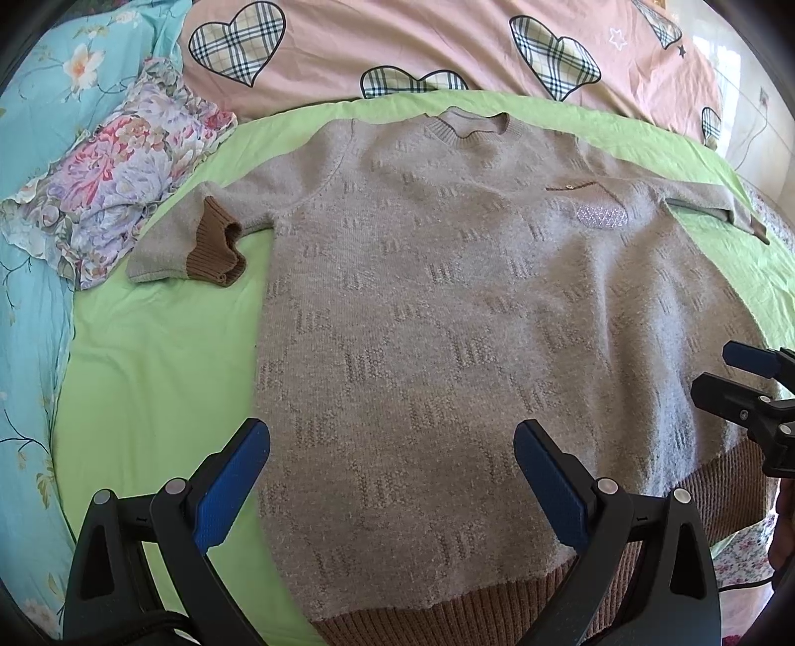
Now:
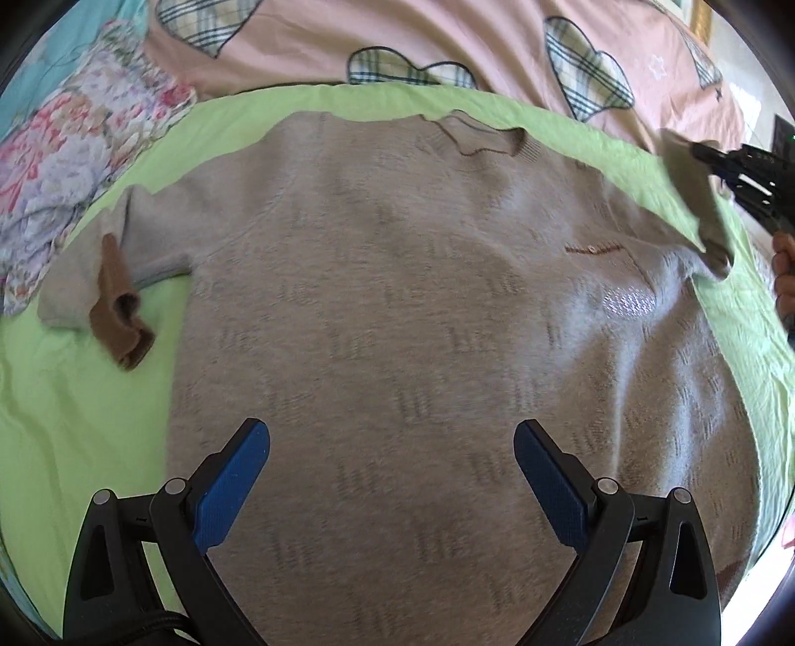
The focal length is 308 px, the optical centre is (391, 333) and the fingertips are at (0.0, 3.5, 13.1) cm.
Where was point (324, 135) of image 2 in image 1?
[355, 134]
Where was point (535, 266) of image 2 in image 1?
[519, 196]
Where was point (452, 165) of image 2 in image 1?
[453, 145]
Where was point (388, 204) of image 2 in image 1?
[409, 172]
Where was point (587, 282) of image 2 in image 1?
[559, 200]
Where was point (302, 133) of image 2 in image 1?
[339, 134]
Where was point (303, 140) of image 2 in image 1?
[341, 139]
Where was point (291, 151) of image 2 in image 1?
[333, 146]
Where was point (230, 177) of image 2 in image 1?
[288, 168]
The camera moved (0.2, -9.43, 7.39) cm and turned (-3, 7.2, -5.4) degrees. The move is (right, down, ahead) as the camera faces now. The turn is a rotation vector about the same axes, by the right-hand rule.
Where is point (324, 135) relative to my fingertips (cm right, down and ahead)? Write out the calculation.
Match in image 1: (355, 134)
Lens distortion: too large to triangulate
Depth by eye ≈ 24.9 cm
Right of the camera ≈ -6.5 cm
Down from the camera ≈ -19.3 cm
From the fingertips = (right, down, depth) − fingertips = (-6.5, -19.3, 24.9) − (0.0, 3.5, 13.1) = (-6.5, -22.8, 11.8) cm
Would the fingertips close on that exact spot? no
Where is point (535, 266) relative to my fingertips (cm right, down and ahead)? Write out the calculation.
Match in image 1: (519, 196)
Lens distortion: too large to triangulate
Depth by eye ≈ 20.6 cm
Right of the camera ≈ 10.7 cm
Down from the camera ≈ -5.0 cm
From the fingertips = (right, down, depth) − fingertips = (10.7, -5.0, 20.6) − (0.0, 3.5, 13.1) = (10.7, -8.5, 7.5) cm
Would the fingertips close on that exact spot? no
